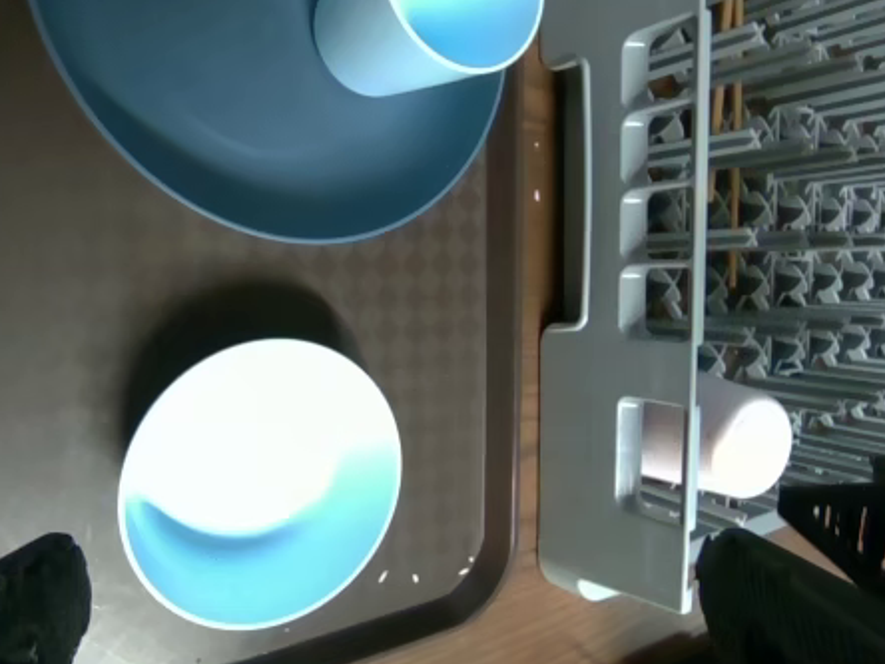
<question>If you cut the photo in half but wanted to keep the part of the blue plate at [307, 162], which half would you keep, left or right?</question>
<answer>Left.</answer>
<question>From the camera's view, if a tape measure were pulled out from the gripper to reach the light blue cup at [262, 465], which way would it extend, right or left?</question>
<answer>Left.</answer>
